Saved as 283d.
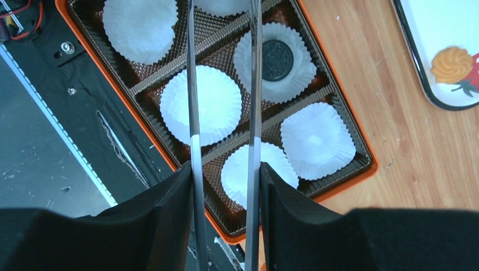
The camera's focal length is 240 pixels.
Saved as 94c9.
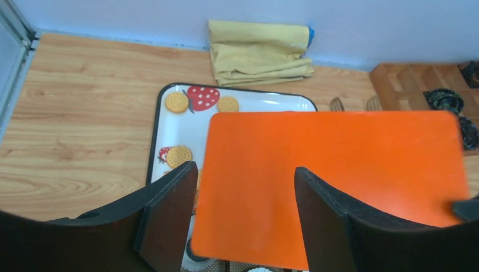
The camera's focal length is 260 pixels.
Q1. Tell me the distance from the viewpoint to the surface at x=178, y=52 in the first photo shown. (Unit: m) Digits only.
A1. 0.270

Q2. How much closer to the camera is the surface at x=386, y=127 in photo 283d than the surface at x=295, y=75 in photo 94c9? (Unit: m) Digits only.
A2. 0.298

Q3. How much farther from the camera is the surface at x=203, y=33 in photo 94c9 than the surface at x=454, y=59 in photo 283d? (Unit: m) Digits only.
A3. 0.319

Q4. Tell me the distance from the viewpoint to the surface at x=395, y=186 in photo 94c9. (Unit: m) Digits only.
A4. 0.275

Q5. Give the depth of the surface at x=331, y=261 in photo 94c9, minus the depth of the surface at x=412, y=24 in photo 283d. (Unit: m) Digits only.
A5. -0.189

